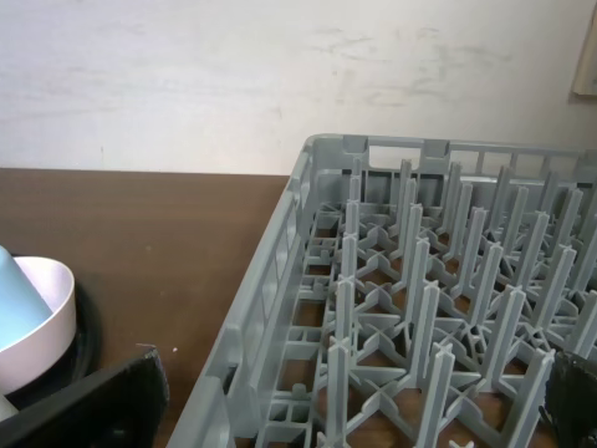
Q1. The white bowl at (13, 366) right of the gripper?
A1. No.

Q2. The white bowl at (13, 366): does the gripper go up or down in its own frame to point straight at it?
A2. Down.

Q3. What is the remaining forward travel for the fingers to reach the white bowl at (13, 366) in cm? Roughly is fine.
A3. Around 12 cm.

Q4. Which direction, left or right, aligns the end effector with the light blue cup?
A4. Left.

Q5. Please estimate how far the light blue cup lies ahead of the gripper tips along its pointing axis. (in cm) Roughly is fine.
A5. Around 14 cm.

